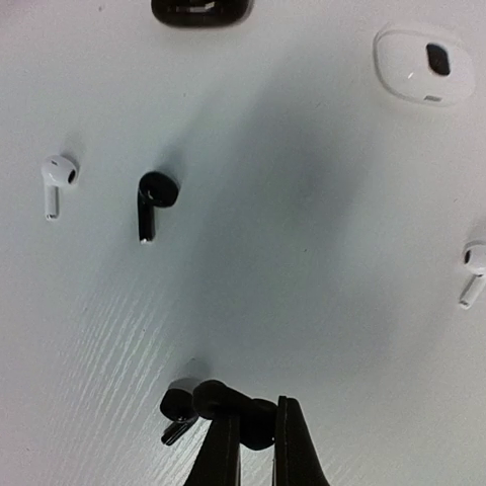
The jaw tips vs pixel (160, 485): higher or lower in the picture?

higher

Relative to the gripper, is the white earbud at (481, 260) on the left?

nope

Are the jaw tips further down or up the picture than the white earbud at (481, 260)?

down

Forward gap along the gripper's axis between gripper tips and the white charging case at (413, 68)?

roughly 9.9 cm

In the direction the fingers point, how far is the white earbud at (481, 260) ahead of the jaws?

roughly 6.1 cm

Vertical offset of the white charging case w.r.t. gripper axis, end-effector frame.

10.1 cm up

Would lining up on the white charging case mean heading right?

yep

